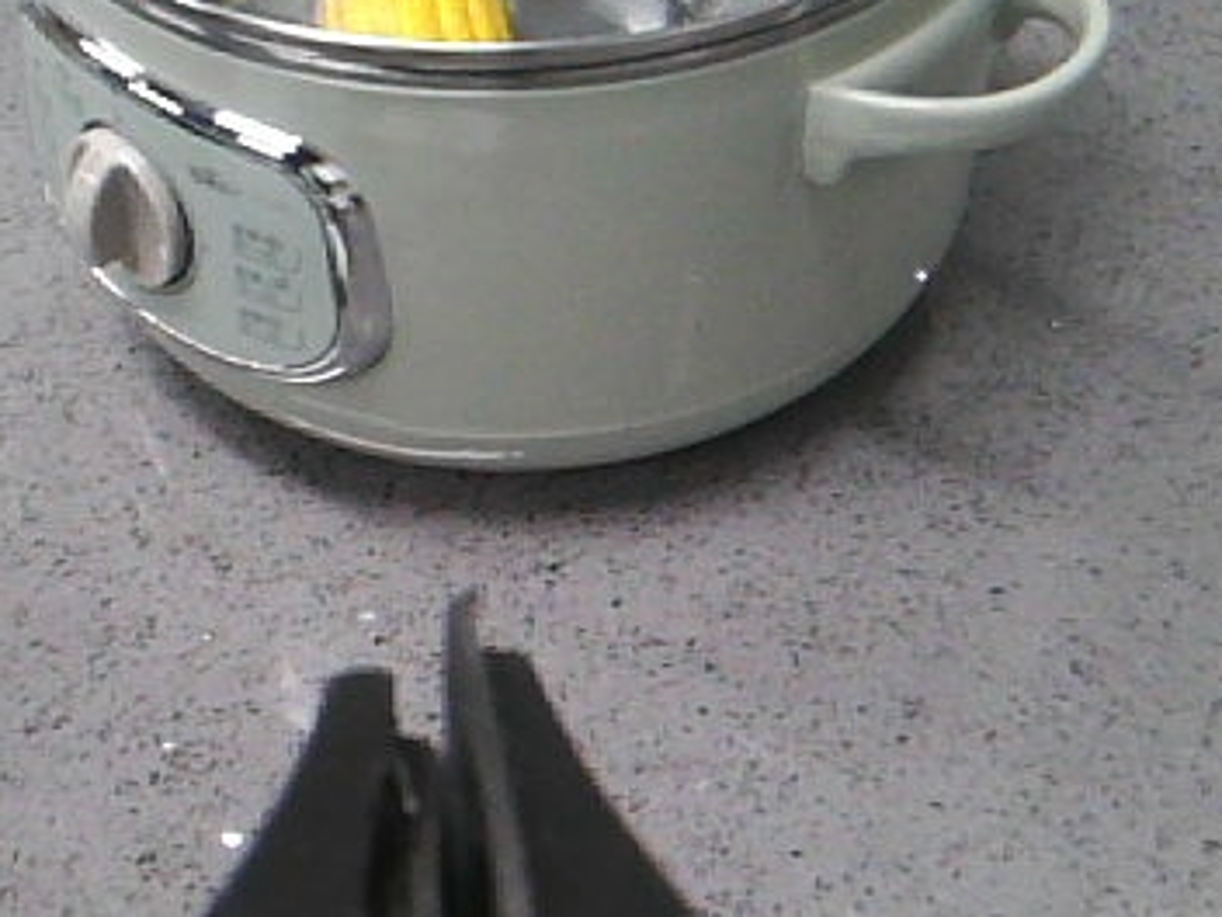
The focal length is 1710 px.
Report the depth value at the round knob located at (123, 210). 38.4 cm
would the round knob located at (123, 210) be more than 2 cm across Yep
